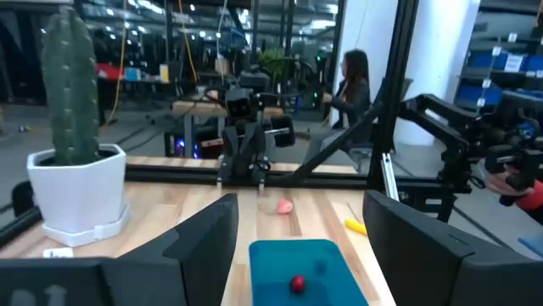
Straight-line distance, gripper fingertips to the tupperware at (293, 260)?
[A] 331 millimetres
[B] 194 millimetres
A
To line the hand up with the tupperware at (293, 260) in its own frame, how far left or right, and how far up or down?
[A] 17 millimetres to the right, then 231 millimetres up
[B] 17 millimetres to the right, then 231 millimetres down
B
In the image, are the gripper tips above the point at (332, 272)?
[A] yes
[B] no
A
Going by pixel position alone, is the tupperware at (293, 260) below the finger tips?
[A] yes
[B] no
A
